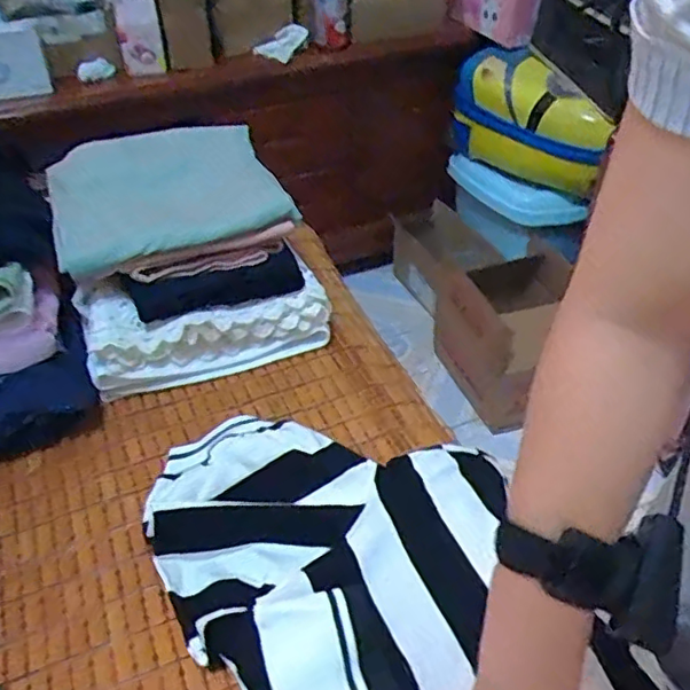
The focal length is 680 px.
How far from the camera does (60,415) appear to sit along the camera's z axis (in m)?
0.634

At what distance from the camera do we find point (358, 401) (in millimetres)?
670

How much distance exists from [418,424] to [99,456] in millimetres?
298

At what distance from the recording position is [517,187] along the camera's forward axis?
142.6 centimetres

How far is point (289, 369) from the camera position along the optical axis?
70.7 centimetres

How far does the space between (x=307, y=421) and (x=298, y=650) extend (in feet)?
0.767

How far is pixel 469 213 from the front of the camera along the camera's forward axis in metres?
1.757

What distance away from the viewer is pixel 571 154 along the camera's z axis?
135.9 centimetres

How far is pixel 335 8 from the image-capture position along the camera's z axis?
1340mm

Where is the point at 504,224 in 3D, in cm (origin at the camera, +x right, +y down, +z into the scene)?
(41.3, -31.2, 175.8)

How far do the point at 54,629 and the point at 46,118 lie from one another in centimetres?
96.6

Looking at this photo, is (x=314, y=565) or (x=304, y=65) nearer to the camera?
(x=314, y=565)

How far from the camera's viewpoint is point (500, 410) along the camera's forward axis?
1.320m

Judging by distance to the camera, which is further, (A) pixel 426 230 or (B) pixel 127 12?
(A) pixel 426 230

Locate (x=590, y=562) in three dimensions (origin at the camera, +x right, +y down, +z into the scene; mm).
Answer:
(126, 111, 348)

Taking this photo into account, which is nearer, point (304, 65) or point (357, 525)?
point (357, 525)

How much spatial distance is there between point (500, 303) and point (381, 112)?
1.700ft

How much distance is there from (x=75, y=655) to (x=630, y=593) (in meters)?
0.374

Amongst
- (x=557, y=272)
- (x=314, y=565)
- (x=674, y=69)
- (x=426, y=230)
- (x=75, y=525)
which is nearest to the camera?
(x=674, y=69)

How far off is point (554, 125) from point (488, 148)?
5.35 inches

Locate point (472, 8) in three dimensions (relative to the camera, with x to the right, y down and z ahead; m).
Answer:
(0.277, -0.729, 1.475)

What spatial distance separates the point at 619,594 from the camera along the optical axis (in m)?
0.358

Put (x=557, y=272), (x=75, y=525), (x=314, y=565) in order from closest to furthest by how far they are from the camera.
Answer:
(x=314, y=565), (x=75, y=525), (x=557, y=272)
